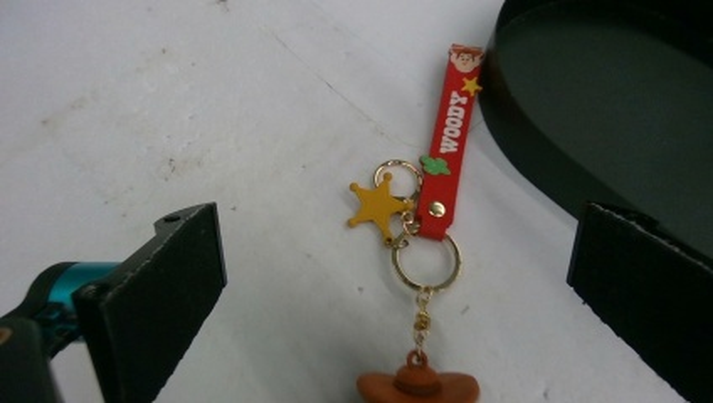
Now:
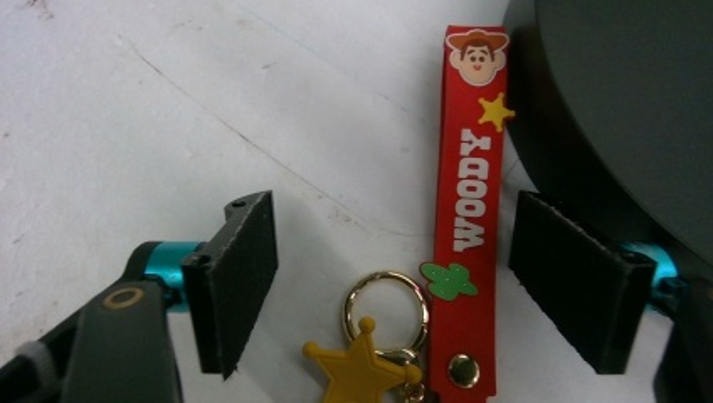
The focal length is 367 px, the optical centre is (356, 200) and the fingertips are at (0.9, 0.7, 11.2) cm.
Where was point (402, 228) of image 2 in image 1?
[412, 142]
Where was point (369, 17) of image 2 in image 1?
[408, 36]
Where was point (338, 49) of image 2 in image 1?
[389, 50]
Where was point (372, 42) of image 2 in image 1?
[408, 49]
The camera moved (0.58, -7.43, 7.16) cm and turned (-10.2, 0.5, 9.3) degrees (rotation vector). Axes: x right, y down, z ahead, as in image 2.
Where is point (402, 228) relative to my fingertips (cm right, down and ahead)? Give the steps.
In image 1: (412, 142)
Lens distortion: small
Without the rotation = (412, 142) rotated by (10.2, -0.5, -9.3) degrees = (395, 64)
Disparity in y = 64 - 228 = -164 px
Pixels from centre = 64 - 200 = -136 px
Depth = (focal length · move down - pixels from centre · move ahead) / disparity = (367 · (-7.43) - (-136) · 7.16) / (-164) = (-2726.81 - (-973.76)) / (-164) = -1753.05 / (-164) = 10.7 cm
Right of the camera = (x - centre x) · depth / focal length = (402 - 356) · 10.7 / 367 = 1.3 cm
Down from the camera = (y - centre y) · depth / focal length = (228 - 200) · 10.7 / 367 = 0.8 cm
Offset = (right, down, depth) - fingertips = (1.3, 0.8, 10.7) - (0.9, 0.7, 11.2) = (0.4, 0.1, -0.5) cm
Between the fingers? yes
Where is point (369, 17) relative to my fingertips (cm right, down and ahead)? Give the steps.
In image 1: (408, 36)
Lens distortion: small
Without the rotation = (408, 36) rotated by (10.2, -0.5, -9.3) degrees = (374, -57)
Disparity in y = -57 - 17 = -74 px
Pixels from centre = -57 - 200 = -257 px
Depth = (focal length · move down - pixels from centre · move ahead) / disparity = (367 · (-7.43) - (-257) · 7.16) / (-74) = (-2726.81 - (-1840.12)) / (-74) = -886.69 / (-74) = 12.0 cm
Right of the camera = (x - centre x) · depth / focal length = (369 - 356) · 12.0 / 367 = 0.4 cm
Down from the camera = (y - centre y) · depth / focal length = (17 - 200) · 12.0 / 367 = -6.0 cm
Offset = (right, down, depth) - fingertips = (0.4, -6.0, 12.0) - (0.9, 0.7, 11.2) = (-0.5, -6.7, 0.8) cm
Between the fingers? no
